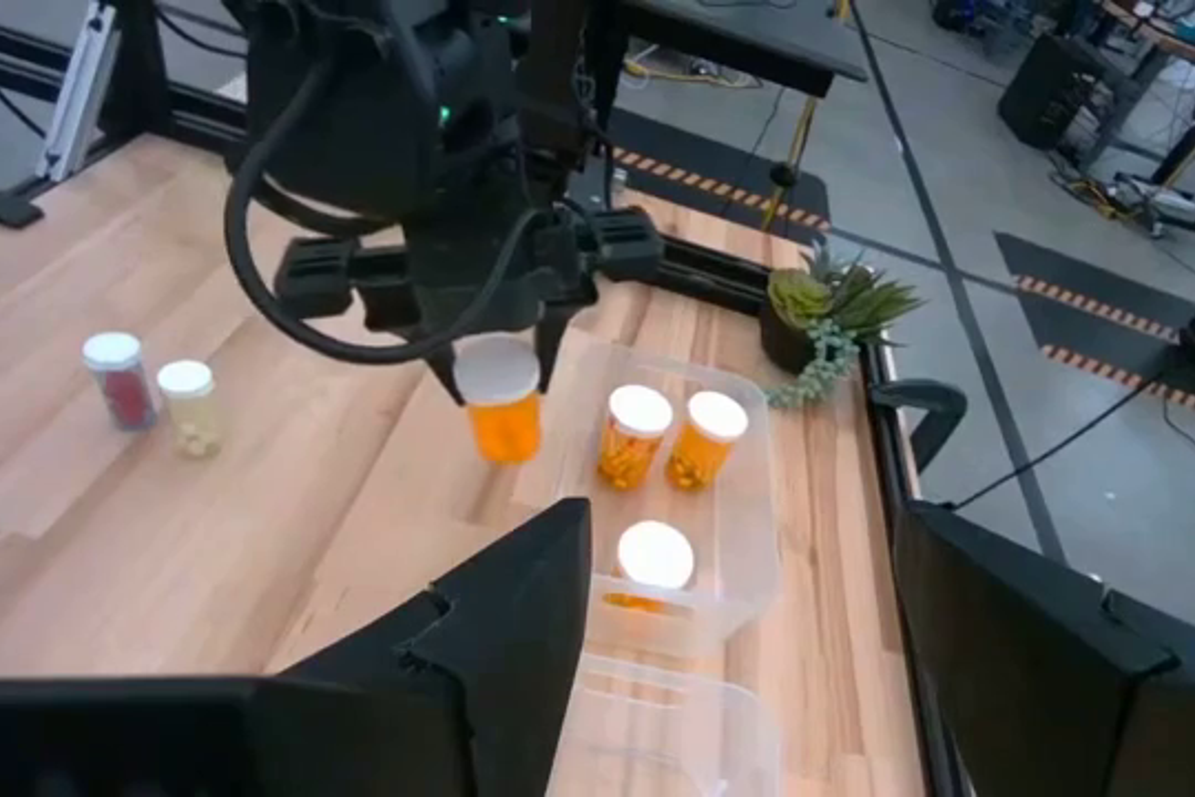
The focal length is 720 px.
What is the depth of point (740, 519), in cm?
54.5
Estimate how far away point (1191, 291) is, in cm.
354.4
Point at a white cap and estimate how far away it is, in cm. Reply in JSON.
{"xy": [653, 545], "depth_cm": 42.0}
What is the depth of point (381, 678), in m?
0.06
